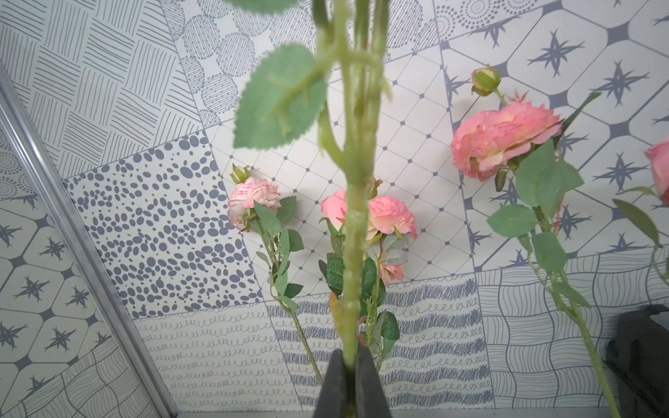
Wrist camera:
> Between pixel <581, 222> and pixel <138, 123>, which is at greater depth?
pixel <138, 123>
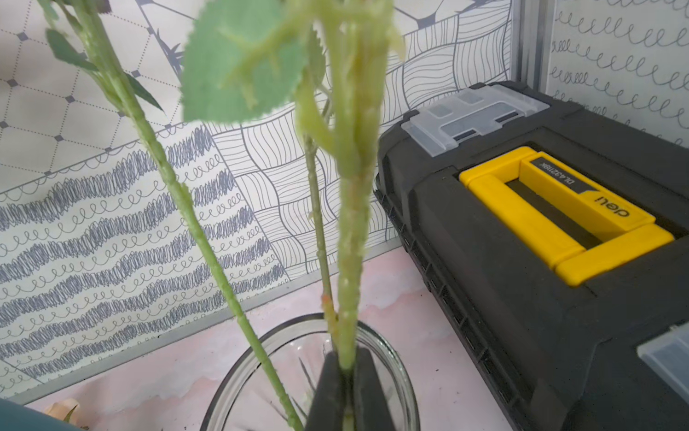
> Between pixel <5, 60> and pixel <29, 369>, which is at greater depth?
pixel <29, 369>
